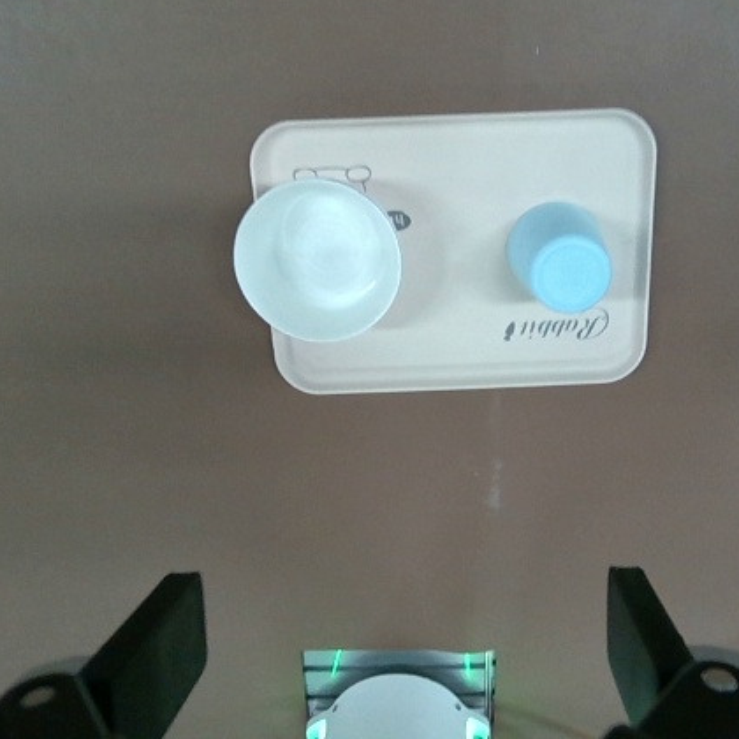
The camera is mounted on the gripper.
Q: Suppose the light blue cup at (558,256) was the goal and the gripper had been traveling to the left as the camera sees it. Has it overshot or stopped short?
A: overshot
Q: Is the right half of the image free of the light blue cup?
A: no
